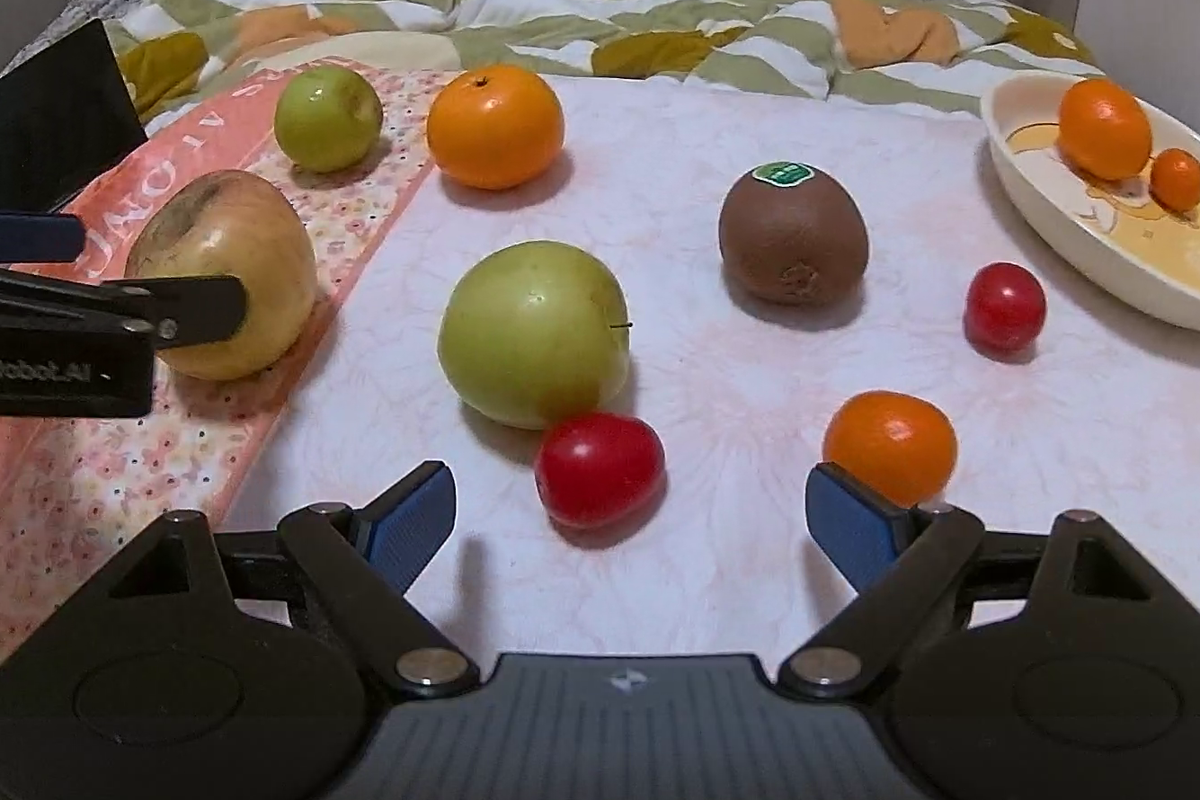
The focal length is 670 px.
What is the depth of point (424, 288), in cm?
24.5
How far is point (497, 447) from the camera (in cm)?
19.6
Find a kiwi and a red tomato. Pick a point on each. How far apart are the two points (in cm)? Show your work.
Kiwi: at (793, 235), depth: about 21.4 cm
Red tomato: at (600, 466), depth: about 16.7 cm
Offset in the image plane: about 8.9 cm
Depth offset = 21.4 - 16.7 = 4.7 cm
Straight-line distance = sqrt(offset in the image plane^2 + depth offset^2) = sqrt(8.9^2 + 4.7^2) = 10.1 cm
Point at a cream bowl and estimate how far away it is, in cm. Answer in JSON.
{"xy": [1157, 298], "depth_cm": 20.7}
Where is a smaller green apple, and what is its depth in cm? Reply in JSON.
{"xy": [327, 119], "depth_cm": 27.6}
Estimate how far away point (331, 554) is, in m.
0.079
